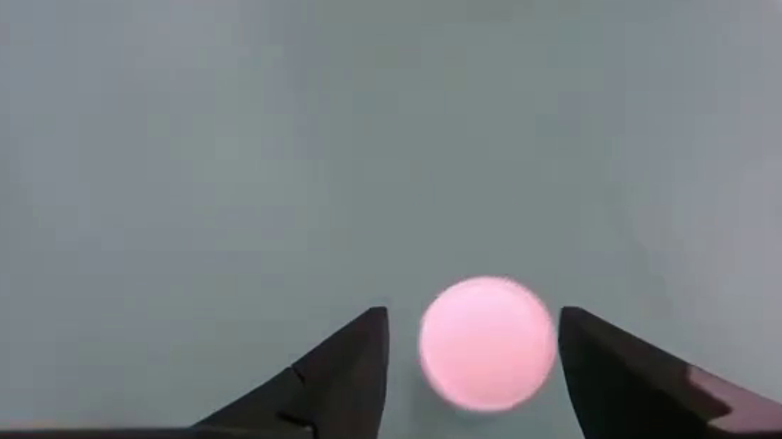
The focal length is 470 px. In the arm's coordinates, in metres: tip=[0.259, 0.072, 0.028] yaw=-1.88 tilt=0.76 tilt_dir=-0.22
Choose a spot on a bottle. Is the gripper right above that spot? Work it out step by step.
Bottle: pixel (485, 344)
Spot straight below the gripper: (485, 333)
Gap right in the picture: about 0.000 m
Gap up in the picture: about -0.005 m
Picture right, in the arm's axes = (cos(yaw), sin(yaw)) = (cos(-1.88), sin(-1.88)) = (-0.304, -0.953)
Picture up, in the arm's axes = (-sin(yaw), cos(yaw)) = (0.953, -0.304)
Move = gap right * picture right + gap up * picture up = 0.000 * (-0.304, -0.953) + (-0.005) * (0.953, -0.304) = (-0.005, 0.002) m
Target = tip + move = (0.259, 0.072) + (-0.005, 0.002) = (0.254, 0.074) m
Distance to move = sqrt((-0.005)^2 + 0.002^2) = 0.005 m
Lined up (within 0.02 m)? 0.005 < 0.02, so yes
